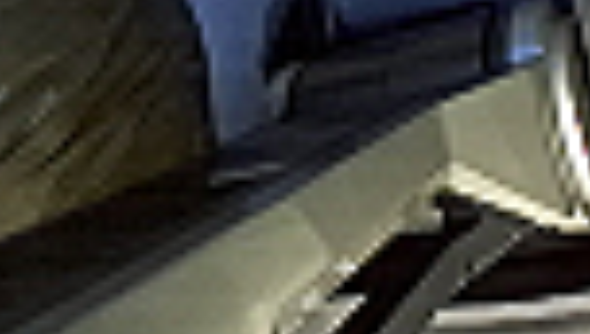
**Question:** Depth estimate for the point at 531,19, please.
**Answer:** About 13.4 inches.

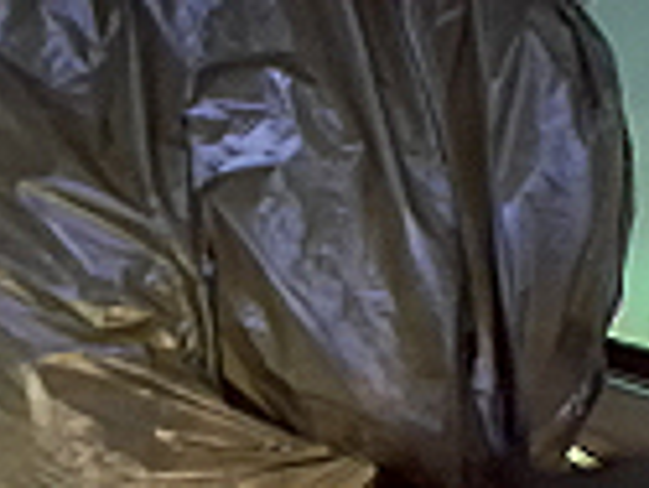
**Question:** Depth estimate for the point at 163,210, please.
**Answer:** About 5.7 inches.

